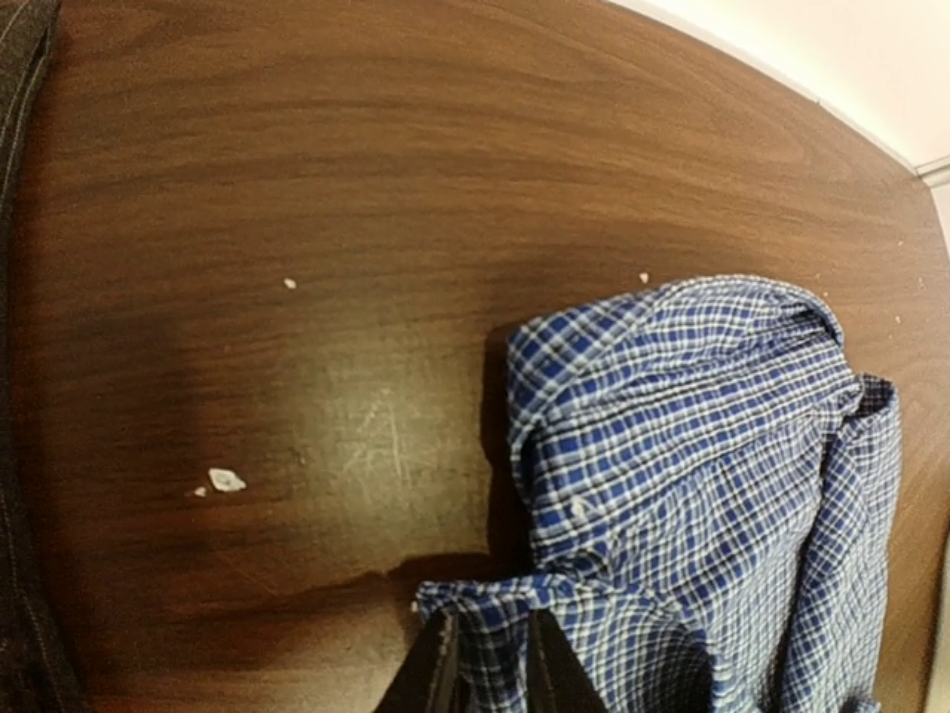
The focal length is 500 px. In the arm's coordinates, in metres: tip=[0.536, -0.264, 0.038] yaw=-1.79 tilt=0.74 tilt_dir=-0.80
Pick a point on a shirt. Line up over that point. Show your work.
Shirt: at (707, 459)
Going straight down, the gripper lands at: (487, 627)
Gap right in the image ~ 0.086 m
Gap up in the image ~ 0.033 m
Image right, in the arm's axes = (cos(yaw), sin(yaw)) = (cos(-1.79), sin(-1.79)) = (-0.217, -0.976)
Image up, in the arm's axes = (-sin(yaw), cos(yaw)) = (0.976, -0.217)
Move = gap right * image right + gap up * image up = 0.086 * (-0.217, -0.976) + 0.033 * (0.976, -0.217) = (0.014, -0.091) m
Target = tip + move = (0.536, -0.264) + (0.014, -0.091) = (0.550, -0.355) m
Distance to move = sqrt(0.014**2 + (-0.091)**2) = 0.092 m
Lined up to begin with (within 0.02 m)? 0.092 >= 0.02, so no
